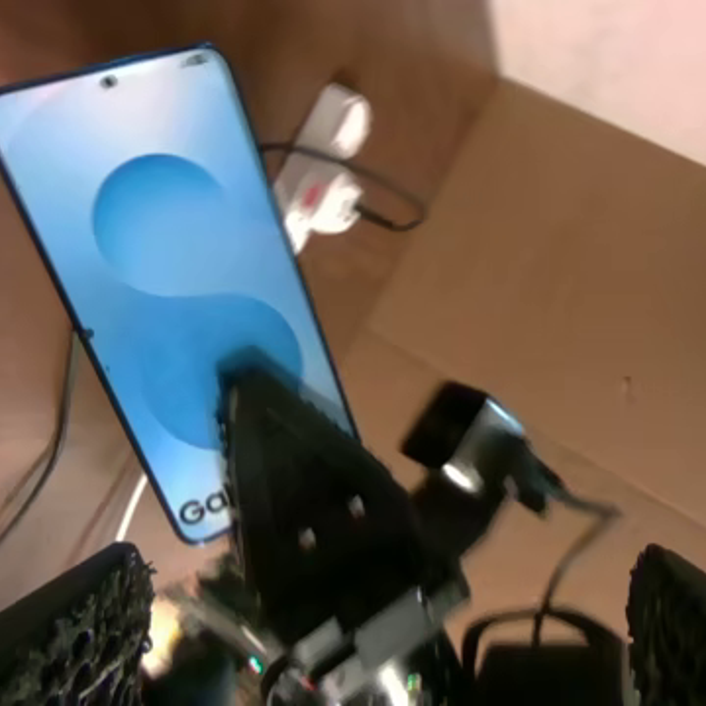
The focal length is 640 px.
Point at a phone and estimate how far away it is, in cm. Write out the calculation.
Location: (120, 138)
Endpoints: (75, 327), (283, 230)
Apparent size = sqrt((283 - 75)^2 + (327 - 230)^2) = 230 px
True size: about 7.4 cm
Depth = focal length * true size / apparent size = 640 * 7.4 / 230 = 20.6 cm
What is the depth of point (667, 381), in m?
0.823
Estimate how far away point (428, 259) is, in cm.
91.5
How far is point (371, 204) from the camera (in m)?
0.729
